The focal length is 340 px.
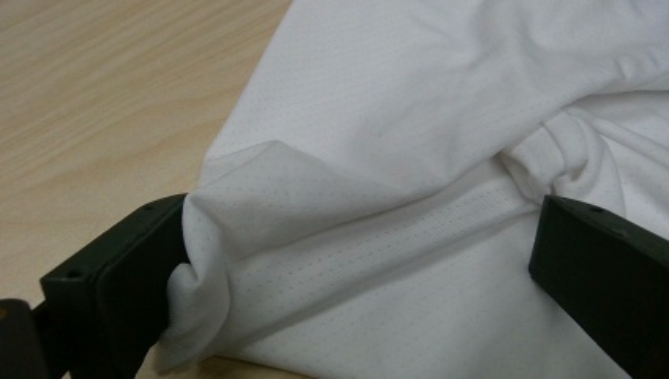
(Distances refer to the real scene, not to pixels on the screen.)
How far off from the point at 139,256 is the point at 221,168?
38 millimetres

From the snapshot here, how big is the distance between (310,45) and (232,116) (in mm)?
45

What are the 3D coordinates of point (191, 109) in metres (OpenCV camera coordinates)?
(-0.051, -0.029, 0.124)

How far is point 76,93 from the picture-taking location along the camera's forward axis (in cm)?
12.7

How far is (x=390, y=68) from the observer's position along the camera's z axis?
0.125 m

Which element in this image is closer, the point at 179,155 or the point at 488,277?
the point at 488,277

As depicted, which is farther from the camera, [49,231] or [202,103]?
[202,103]

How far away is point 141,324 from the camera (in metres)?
0.068

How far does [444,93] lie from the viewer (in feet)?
0.388

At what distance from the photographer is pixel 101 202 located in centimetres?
10.8

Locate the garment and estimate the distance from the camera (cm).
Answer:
(379, 196), 9.4 cm

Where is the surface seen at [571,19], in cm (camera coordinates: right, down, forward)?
(9.6, -6.8, 13.6)

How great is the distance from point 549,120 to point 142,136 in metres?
0.136

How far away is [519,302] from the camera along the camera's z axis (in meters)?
0.086

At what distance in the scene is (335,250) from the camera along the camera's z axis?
0.296ft

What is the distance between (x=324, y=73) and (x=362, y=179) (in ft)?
0.160

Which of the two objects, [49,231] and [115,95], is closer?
[49,231]

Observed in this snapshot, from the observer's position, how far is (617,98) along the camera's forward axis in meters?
0.121
